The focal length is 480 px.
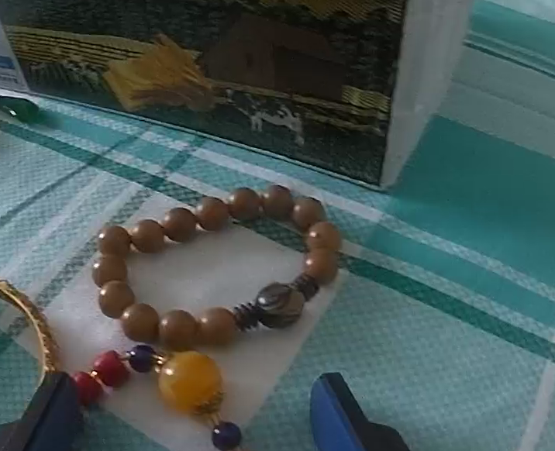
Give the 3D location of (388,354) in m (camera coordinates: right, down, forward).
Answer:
(0.034, 0.037, 0.134)

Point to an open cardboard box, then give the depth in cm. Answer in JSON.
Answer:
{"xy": [201, 49], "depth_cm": 16.0}

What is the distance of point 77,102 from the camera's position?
0.702ft

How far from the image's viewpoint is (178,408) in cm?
11.8

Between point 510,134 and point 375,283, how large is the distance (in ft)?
0.362

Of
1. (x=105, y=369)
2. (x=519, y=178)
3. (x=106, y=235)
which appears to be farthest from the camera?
(x=519, y=178)

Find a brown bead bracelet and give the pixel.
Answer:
(155, 228)

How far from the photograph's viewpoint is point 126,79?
0.187m

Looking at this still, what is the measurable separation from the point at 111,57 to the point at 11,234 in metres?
0.083

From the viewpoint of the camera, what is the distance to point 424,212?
6.65 inches

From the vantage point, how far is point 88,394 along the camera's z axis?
0.121 metres

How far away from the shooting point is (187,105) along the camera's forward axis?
0.185m

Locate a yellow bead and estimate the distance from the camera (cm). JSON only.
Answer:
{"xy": [194, 383], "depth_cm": 11.6}

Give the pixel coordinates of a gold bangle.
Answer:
(39, 328)

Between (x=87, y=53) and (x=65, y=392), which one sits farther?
(x=87, y=53)

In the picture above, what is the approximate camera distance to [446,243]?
0.160 meters

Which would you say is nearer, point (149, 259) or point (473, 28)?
point (149, 259)

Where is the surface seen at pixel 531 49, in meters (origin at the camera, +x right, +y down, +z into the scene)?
(0.163, -0.109, 0.255)

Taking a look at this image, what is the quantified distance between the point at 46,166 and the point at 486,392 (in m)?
0.187

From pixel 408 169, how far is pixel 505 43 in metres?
0.151

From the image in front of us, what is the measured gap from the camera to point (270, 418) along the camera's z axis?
0.400ft
